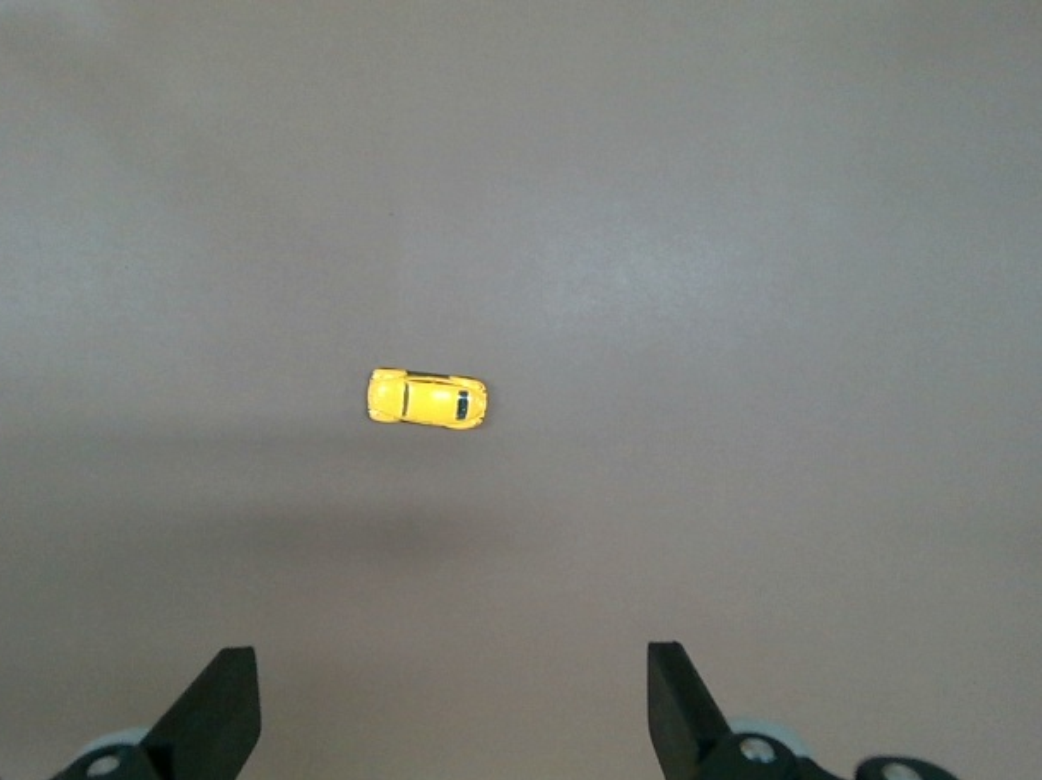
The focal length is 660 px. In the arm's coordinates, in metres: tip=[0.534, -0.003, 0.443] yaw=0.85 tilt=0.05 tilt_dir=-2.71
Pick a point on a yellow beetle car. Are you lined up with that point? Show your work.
Yellow beetle car: pixel (416, 397)
Where the gripper would land: (504, 432)
Gap right in the picture ≈ -0.074 m
Gap up in the picture ≈ 0.035 m
Picture right, in the arm's axes = (cos(yaw), sin(yaw)) = (cos(0.85), sin(0.85)) = (0.660, 0.751)
Picture up, in the arm's axes = (-sin(yaw), cos(yaw)) = (-0.751, 0.660)
Move = gap right × picture right + gap up × picture up = -0.074 × (0.660, 0.751) + 0.035 × (-0.751, 0.660) = (-0.075, -0.032) m
Goal = tip + move = (0.534, -0.003) + (-0.075, -0.032) = (0.459, -0.035) m
Distance to move = √((-0.075)² + (-0.032)²) = 0.082 m
Lined up (within 0.02 m)? 0.082 ≥ 0.02, so no
